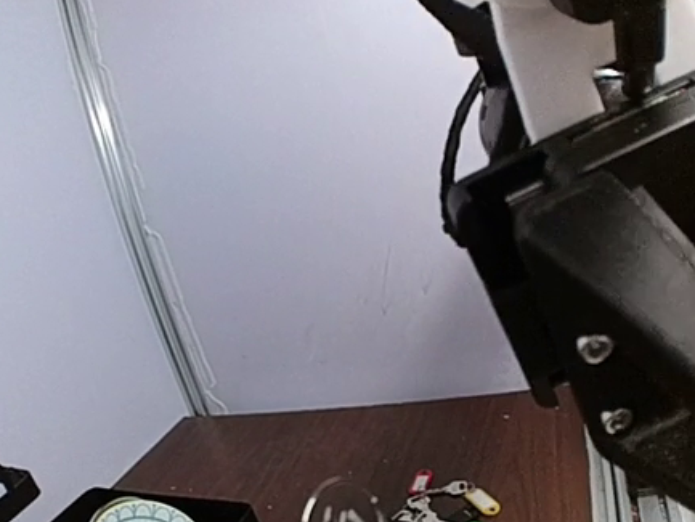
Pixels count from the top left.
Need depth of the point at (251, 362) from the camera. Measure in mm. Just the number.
954
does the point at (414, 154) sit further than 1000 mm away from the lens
No.
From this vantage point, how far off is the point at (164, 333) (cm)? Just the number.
97.1
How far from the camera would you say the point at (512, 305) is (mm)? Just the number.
109
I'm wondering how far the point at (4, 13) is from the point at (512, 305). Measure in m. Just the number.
0.970
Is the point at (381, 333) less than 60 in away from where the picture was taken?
Yes.
